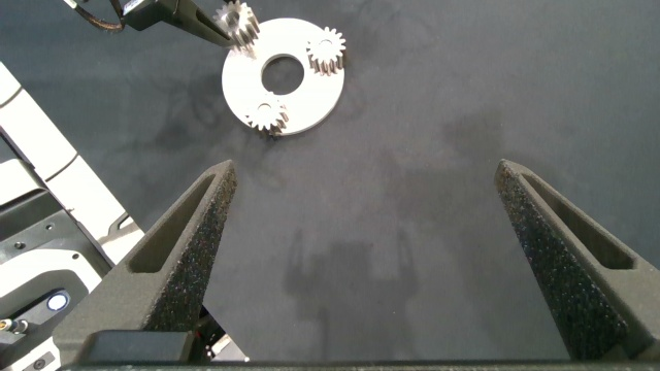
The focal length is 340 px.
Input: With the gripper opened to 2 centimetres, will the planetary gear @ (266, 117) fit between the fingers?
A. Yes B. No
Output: B.
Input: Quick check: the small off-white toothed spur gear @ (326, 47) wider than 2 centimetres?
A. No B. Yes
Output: B.
